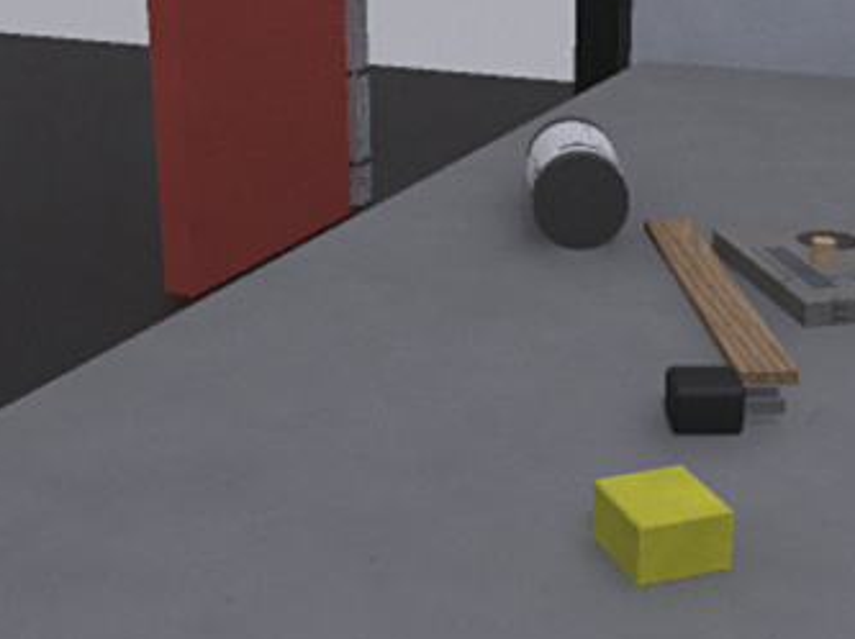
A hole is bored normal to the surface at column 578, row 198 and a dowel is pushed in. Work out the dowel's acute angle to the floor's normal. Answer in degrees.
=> about 90 deg
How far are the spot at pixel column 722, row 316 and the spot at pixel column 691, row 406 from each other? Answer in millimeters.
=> about 125 millimetres
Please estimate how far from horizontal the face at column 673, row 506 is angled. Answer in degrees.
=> about 2 deg
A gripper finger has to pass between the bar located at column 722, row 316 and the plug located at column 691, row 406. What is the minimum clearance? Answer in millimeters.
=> about 27 millimetres
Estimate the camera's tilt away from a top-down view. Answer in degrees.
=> about 70 deg
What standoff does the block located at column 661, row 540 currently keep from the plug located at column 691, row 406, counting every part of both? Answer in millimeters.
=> about 67 millimetres
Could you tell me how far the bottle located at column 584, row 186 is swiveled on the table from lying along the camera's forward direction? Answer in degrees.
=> about 2 deg
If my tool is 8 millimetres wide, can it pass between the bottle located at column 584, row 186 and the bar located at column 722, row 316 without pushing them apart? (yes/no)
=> yes
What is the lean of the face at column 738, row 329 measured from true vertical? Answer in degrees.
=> about 90 deg
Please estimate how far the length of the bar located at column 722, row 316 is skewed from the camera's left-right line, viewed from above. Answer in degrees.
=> about 88 deg
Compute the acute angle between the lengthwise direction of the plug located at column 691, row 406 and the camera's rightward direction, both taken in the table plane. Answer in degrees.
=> about 1 deg
